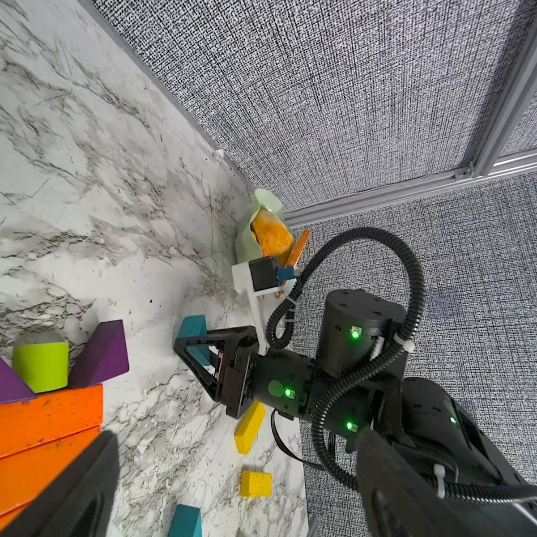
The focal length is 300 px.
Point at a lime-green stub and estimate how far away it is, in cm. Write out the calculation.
Location: (40, 360)
Edges: (39, 344), (42, 391)
Apparent size = √((42 - 39)² + (391 - 344)²) = 47 px
Real size ≈ 2.9 cm
Distance = focal length × real size / apparent size = 300 × 2.9 / 47 = 18.5 cm
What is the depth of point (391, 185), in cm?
73.1
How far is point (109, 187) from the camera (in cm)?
28.8
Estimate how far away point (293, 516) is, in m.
0.601
